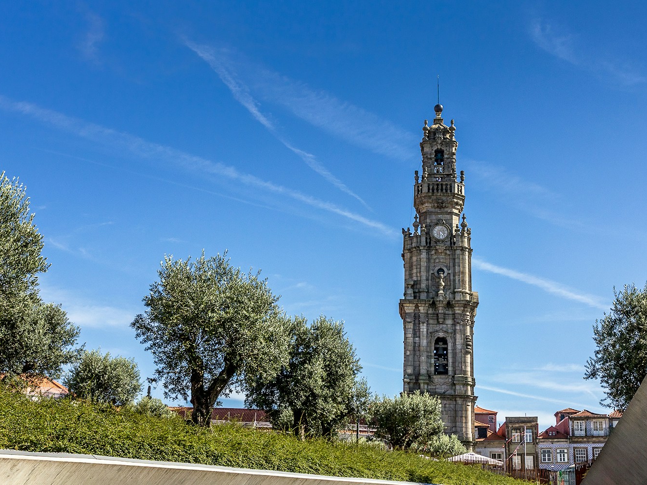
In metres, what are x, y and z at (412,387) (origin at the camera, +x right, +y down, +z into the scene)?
(10.55, 17.11, 72.74)

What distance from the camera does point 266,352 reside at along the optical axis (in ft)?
112

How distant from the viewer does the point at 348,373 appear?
47279mm

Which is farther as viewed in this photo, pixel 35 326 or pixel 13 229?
pixel 35 326

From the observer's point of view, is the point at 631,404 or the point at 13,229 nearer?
the point at 631,404

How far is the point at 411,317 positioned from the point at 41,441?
6224 centimetres

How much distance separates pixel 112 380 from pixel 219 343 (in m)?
25.7

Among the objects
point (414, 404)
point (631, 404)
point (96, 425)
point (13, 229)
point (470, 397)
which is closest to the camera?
point (631, 404)

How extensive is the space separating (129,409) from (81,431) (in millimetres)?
10277

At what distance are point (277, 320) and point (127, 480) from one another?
22.0 meters

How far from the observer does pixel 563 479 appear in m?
53.8

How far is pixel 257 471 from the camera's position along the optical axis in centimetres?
1859

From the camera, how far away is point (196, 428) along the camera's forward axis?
2342 centimetres

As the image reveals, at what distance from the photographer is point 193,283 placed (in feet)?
109

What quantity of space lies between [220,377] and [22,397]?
13972mm

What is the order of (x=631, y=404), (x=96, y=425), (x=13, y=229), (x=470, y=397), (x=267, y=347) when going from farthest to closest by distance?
(x=470, y=397) → (x=267, y=347) → (x=13, y=229) → (x=96, y=425) → (x=631, y=404)

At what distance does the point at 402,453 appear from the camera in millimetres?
35934

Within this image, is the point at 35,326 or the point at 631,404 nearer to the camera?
the point at 631,404

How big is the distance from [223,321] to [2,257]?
11225 millimetres

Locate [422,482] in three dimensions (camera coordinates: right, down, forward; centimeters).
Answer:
(466, 1137, 2914)

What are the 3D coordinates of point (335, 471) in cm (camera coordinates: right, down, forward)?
(51, 960, 2586)

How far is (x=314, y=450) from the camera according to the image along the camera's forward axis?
88.4 ft

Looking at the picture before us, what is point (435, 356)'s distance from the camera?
246ft
